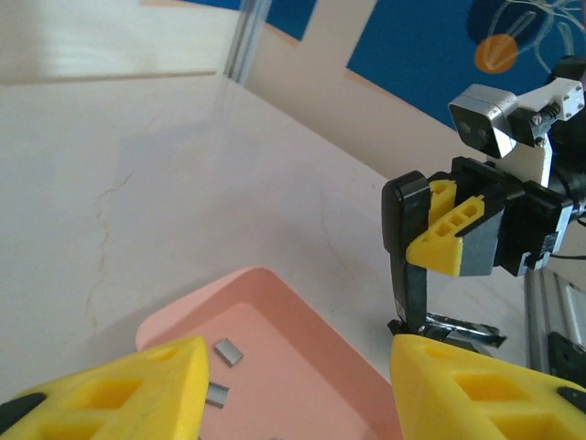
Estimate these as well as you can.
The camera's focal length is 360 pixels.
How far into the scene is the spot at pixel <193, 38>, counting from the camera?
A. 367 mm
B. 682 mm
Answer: B
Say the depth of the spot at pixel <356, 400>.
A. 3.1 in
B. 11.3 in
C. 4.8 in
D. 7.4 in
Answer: B
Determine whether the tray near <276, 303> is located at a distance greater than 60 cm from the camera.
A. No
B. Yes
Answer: A
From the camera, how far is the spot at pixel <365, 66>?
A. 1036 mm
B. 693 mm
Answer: B
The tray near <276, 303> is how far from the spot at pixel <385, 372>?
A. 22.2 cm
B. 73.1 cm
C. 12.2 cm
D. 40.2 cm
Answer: C
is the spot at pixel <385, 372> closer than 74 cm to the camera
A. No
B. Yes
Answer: B
